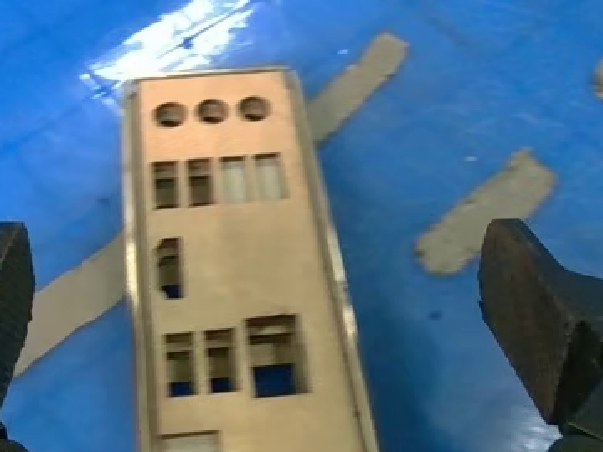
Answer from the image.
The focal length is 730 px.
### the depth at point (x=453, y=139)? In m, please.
0.219

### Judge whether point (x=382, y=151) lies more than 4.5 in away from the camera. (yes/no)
Yes

